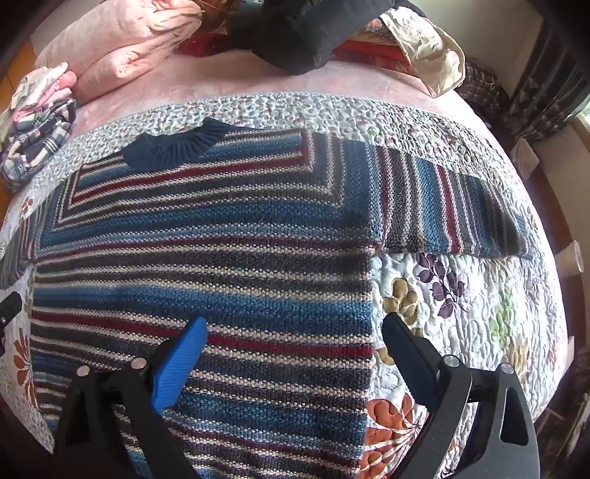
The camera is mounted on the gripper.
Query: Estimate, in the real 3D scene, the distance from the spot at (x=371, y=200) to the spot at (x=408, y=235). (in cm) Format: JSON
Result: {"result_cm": 5.6}
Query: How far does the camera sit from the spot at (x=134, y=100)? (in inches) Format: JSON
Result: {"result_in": 14.4}
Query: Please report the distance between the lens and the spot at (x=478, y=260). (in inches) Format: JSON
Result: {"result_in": 9.3}
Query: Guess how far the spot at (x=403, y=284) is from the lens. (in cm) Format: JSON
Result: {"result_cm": 22.1}
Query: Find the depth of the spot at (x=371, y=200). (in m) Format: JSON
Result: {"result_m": 0.240}
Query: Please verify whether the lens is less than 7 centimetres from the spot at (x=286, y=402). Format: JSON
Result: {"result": false}
